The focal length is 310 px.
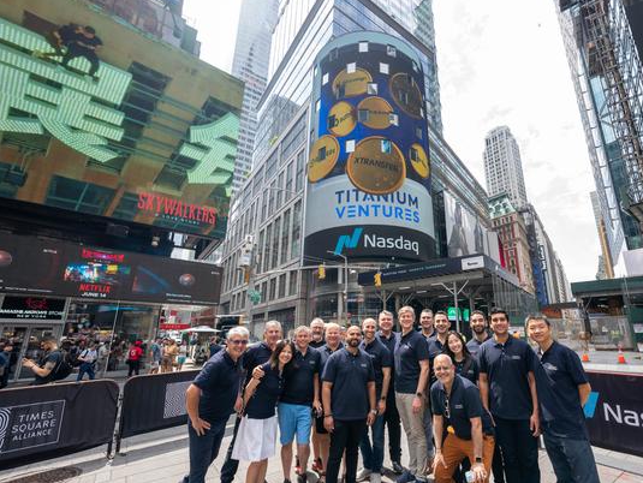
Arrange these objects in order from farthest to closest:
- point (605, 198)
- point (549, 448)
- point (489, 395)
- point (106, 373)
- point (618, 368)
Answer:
point (605, 198) → point (106, 373) → point (618, 368) → point (489, 395) → point (549, 448)

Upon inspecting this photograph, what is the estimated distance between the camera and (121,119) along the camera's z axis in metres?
17.7

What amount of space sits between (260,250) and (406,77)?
32846mm

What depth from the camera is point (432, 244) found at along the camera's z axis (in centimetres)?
3340

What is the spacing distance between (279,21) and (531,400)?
8836 centimetres

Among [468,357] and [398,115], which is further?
[398,115]

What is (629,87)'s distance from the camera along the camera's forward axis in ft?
89.1

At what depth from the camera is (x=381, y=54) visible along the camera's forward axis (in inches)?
1479

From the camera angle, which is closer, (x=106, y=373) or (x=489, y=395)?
(x=489, y=395)

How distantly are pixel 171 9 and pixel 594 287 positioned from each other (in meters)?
42.7

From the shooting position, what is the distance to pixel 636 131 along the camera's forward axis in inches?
1015

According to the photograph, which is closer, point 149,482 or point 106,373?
point 149,482

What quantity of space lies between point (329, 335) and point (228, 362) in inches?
64.3

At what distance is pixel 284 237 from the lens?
43.7 meters

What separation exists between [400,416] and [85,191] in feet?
64.2

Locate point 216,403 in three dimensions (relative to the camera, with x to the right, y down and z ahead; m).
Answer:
(-1.35, 2.12, 3.94)

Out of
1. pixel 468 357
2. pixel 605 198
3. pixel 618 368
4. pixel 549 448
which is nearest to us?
pixel 549 448

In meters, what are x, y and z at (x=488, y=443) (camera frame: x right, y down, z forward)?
(1.92, 2.32, 3.32)

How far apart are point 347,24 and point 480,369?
54395 mm

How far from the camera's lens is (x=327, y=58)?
3971cm

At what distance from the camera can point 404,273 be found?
79.7ft

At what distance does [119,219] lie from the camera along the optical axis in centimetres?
1822

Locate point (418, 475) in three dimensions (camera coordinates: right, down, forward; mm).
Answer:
(1411, 3377, 4193)
